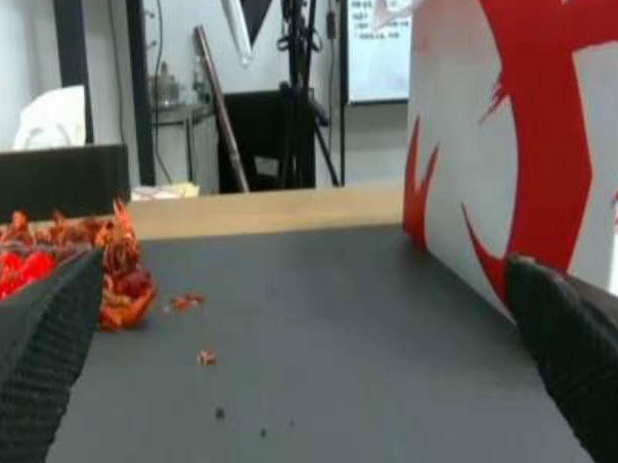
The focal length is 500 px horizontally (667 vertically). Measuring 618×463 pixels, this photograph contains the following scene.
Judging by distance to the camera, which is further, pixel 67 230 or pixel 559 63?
pixel 67 230

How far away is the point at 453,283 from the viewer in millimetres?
408

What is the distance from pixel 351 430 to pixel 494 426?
0.07 meters

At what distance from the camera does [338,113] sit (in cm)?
268.3

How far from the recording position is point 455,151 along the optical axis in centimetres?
39.9

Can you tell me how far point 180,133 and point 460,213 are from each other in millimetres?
1597

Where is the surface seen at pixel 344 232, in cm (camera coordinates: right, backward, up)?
(3.8, -56.7, -0.1)

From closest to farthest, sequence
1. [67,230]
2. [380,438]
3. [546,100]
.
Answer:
1. [380,438]
2. [546,100]
3. [67,230]

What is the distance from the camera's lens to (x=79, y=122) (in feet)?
2.41

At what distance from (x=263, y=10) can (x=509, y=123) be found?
1.12m

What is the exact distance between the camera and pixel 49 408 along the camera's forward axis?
90 millimetres

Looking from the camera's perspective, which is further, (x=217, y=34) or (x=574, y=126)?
(x=217, y=34)

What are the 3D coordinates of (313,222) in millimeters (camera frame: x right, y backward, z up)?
(4, -614, 8)

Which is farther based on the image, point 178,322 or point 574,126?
point 178,322

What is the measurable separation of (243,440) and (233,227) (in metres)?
0.39

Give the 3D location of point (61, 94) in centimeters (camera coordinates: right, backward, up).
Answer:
(-37.8, -72.8, 15.7)

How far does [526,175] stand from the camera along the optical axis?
31.2cm

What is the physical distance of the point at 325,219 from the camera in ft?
2.08

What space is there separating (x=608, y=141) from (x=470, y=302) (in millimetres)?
149

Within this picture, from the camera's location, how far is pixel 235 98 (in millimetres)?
2750

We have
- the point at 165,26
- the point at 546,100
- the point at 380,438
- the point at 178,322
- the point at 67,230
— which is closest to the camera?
the point at 380,438

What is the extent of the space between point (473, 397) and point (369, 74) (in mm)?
2485

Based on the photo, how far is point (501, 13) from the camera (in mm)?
324
